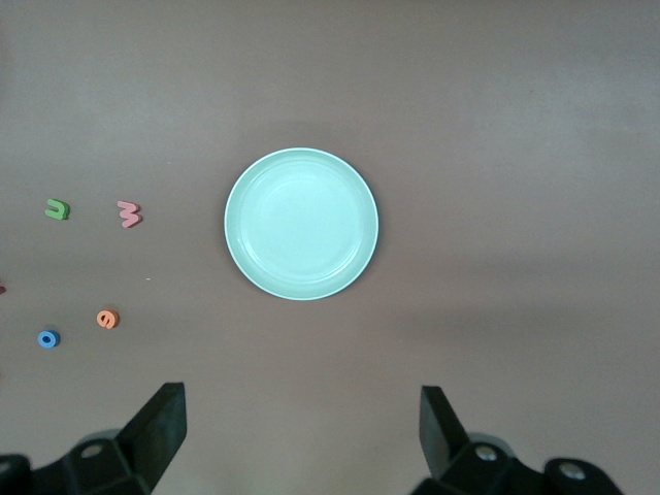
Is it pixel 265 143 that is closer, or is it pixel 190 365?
pixel 265 143

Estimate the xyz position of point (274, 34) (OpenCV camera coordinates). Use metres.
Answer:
(-0.072, -0.269, 0.496)

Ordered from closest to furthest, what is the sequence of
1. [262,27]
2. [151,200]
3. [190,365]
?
[262,27]
[151,200]
[190,365]

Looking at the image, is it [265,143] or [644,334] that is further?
[644,334]

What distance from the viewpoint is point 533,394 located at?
0.58m

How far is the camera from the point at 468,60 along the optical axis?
0.50 m

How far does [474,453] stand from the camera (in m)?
0.10

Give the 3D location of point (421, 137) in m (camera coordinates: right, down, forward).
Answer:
(0.115, -0.145, 0.518)

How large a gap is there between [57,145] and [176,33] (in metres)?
0.22

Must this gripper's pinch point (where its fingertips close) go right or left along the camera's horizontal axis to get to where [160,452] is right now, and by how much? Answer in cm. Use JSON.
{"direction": "left", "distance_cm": 4.5}

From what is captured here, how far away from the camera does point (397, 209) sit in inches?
21.09

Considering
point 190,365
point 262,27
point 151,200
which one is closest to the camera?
point 262,27

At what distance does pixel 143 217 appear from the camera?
1.767 ft

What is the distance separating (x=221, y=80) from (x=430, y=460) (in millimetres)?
502

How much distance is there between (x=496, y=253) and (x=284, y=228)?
291 millimetres

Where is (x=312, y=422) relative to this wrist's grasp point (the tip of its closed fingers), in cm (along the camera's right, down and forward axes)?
(-1.9, 20.0, 43.1)

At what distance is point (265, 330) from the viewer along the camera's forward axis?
568mm

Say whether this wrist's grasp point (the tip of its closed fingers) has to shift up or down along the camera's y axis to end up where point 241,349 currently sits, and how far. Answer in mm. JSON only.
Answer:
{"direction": "down", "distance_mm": 84}

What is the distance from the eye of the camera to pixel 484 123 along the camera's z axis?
515 mm

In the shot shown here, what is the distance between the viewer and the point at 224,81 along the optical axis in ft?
1.66

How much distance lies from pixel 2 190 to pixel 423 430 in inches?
24.94

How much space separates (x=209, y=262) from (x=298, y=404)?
24.6cm

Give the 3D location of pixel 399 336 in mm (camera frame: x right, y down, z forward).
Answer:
(95, 125, 568)

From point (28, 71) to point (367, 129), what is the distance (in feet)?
1.44

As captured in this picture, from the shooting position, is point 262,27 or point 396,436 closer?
point 262,27

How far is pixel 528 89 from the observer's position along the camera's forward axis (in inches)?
19.96

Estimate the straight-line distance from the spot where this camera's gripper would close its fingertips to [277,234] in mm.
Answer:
386
